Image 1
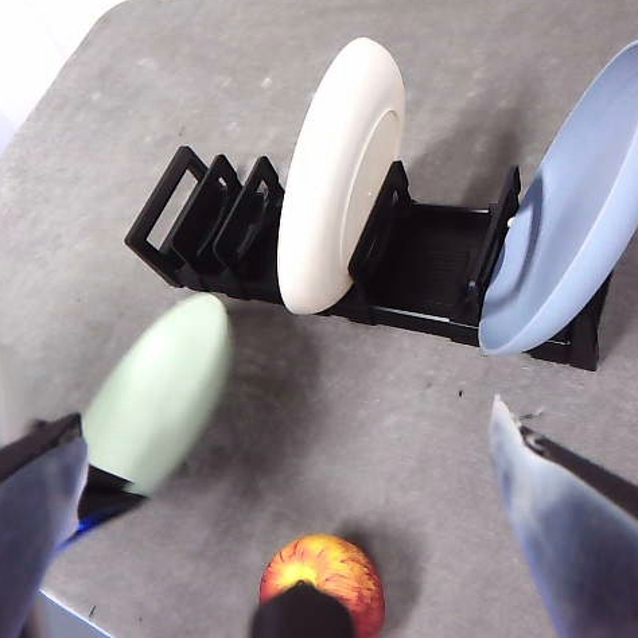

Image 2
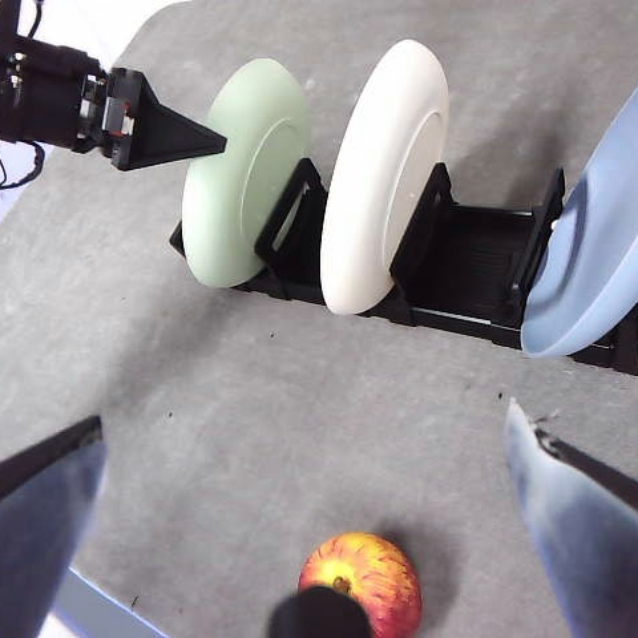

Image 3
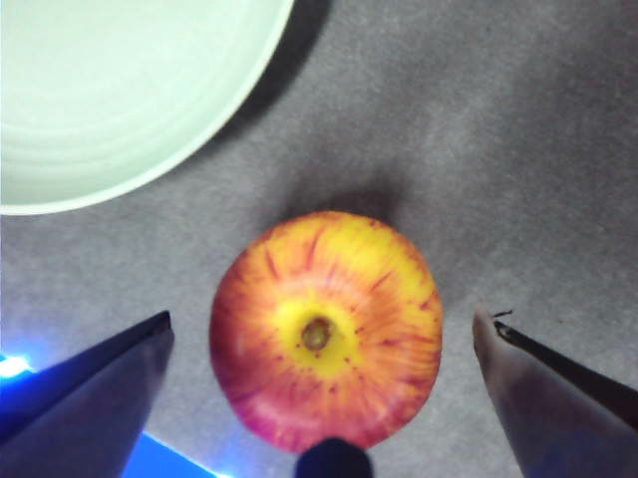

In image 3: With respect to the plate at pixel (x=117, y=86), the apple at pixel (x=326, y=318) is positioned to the right in the frame.
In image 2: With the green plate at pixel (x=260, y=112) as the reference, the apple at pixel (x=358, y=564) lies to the right in the picture.
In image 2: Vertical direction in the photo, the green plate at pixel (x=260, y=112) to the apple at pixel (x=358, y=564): down.
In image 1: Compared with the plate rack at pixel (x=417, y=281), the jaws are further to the left in the image.
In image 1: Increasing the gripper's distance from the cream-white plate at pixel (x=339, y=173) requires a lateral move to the left.
